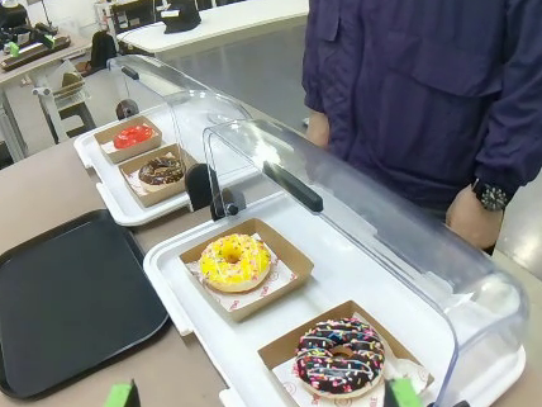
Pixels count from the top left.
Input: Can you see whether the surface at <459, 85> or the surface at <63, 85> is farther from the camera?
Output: The surface at <63, 85>.
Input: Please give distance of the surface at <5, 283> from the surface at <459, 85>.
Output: Around 75.8 cm.
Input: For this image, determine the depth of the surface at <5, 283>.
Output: Around 66.0 cm.
